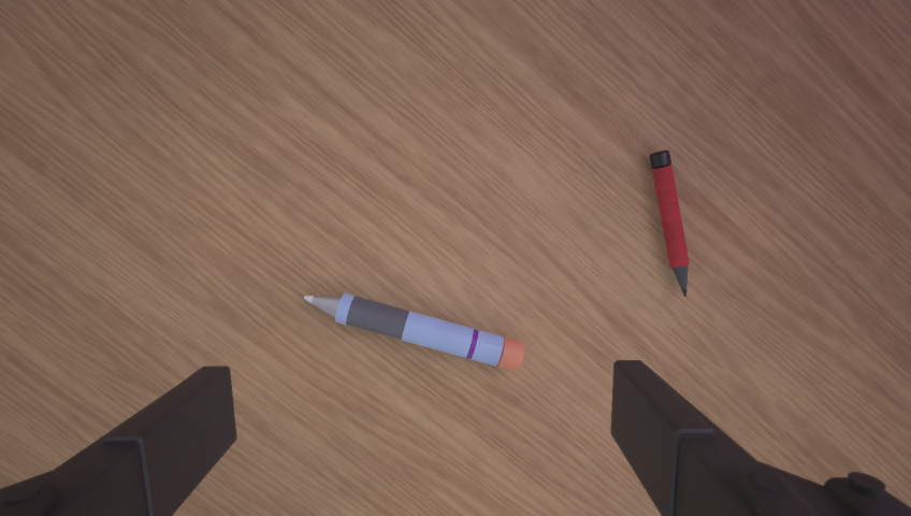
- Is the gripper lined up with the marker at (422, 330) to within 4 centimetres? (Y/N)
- Y.
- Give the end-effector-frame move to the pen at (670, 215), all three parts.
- 12.9 centimetres right, 4.3 centimetres up and 13.4 centimetres forward.
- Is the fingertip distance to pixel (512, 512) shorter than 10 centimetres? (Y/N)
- N.
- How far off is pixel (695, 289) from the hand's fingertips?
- 20.9 centimetres.
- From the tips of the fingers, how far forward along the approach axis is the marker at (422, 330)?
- 13.0 centimetres.
